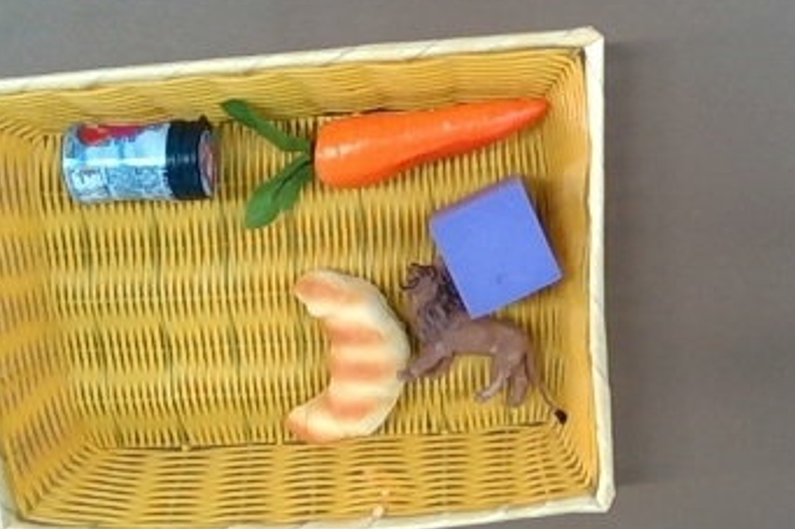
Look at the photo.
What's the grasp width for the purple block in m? 0.060
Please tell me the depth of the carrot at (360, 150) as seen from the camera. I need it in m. 0.527
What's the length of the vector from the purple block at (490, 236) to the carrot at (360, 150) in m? 0.092
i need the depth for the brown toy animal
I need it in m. 0.562
